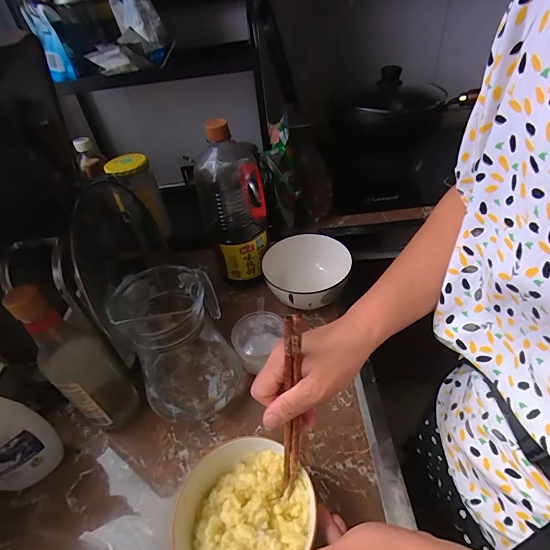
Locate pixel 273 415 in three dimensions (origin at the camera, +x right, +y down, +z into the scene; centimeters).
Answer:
(-0.2, 12.3, 30.3)

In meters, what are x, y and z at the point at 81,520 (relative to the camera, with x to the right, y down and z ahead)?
(-0.229, 0.290, 0.408)

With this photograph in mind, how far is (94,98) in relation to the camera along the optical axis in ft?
2.063

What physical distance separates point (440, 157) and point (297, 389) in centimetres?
80.8

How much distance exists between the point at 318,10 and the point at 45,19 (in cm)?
64.1

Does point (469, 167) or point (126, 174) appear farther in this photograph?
point (126, 174)

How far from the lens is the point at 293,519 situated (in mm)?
357

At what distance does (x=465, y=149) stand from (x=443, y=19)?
91.7cm

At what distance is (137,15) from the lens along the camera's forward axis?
0.577 metres

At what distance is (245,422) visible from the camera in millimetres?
473

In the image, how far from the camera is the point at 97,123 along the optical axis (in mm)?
699

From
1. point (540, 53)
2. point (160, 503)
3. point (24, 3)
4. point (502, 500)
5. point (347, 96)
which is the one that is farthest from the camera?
point (347, 96)

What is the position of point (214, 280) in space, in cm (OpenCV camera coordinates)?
(-11.9, 1.0, 68.1)

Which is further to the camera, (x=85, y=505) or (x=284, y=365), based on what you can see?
(x=85, y=505)

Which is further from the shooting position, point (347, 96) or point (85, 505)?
point (347, 96)

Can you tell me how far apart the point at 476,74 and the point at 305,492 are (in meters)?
1.274

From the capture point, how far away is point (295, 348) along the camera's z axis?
0.941 ft

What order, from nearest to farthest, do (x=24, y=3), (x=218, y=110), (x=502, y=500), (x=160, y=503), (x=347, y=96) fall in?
(x=502, y=500), (x=160, y=503), (x=24, y=3), (x=218, y=110), (x=347, y=96)

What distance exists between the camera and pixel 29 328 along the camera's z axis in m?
0.356

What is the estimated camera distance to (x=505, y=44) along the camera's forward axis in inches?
8.36

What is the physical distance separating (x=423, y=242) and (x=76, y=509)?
19.90 inches

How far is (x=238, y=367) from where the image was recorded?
1.712 ft

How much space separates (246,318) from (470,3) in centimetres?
111.6
